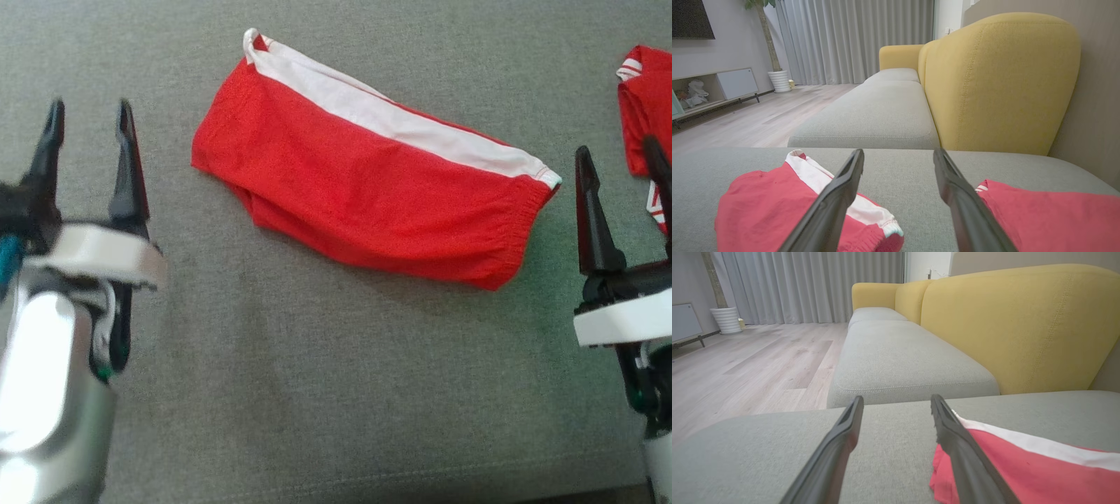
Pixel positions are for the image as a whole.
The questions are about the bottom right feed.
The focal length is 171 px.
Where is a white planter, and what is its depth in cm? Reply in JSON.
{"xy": [726, 319], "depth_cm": 236.4}
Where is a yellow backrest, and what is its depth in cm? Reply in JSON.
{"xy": [1021, 329], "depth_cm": 51.8}
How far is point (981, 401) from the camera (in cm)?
36.7
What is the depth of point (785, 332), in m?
2.532
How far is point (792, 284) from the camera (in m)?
2.966
